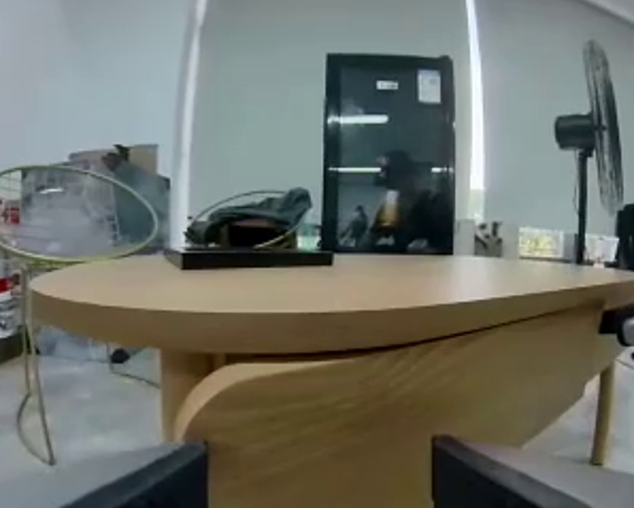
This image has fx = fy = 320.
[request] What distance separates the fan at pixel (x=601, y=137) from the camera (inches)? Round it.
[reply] The z-distance from the camera to the fan at pixel (x=601, y=137) is 43in.
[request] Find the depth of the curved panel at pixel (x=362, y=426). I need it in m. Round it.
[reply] Along the camera's viewing axis, the curved panel at pixel (x=362, y=426) is 0.13m out.
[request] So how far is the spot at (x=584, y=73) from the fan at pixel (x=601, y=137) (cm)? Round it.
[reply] The real-world distance between the spot at (x=584, y=73) and the fan at pixel (x=601, y=137) is approximately 139cm.
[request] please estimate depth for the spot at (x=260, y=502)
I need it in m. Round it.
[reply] The spot at (x=260, y=502) lies at roughly 0.11m from the camera.
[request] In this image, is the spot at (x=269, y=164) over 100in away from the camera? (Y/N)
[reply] N
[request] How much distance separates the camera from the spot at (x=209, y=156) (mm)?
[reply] The spot at (x=209, y=156) appears at a camera distance of 1828mm.
